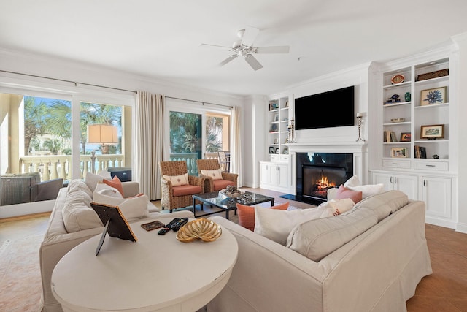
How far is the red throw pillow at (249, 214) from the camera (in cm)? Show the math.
Opposite edges: (236, 208), (289, 206)
True span across the line of sight ≈ 35.8 cm
Span in pixels = √((289 − 236)² + (208 − 206)²) = 53 px
Focal length ≈ 220 px
Distance = focal length × true span / span in pixels = 220 × 35.8 / 53 = 148.6 cm
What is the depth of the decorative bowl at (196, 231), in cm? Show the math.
Opposite edges: (176, 233), (222, 232)
True span across the line of sight ≈ 25.0 cm
Span in pixels = √((222 − 176)² + (233 − 232)²) = 46 px
Distance = focal length × true span / span in pixels = 220 × 25.0 / 46 = 119.6 cm
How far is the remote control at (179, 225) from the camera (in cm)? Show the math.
Opposite edges: (173, 231), (187, 217)
True span across the line of sight ≈ 12.4 cm
Span in pixels = √((187 − 173)² + (231 − 217)²) = 20 px
Distance = focal length × true span / span in pixels = 220 × 12.4 / 20 = 136.4 cm
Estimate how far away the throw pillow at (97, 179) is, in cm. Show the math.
Opposite edges: (86, 185), (106, 170)
True span across the line of sight ≈ 31.6 cm
Span in pixels = √((106 − 86)² + (185 − 170)²) = 25 px
Distance = focal length × true span / span in pixels = 220 × 31.6 / 25 = 278.1 cm
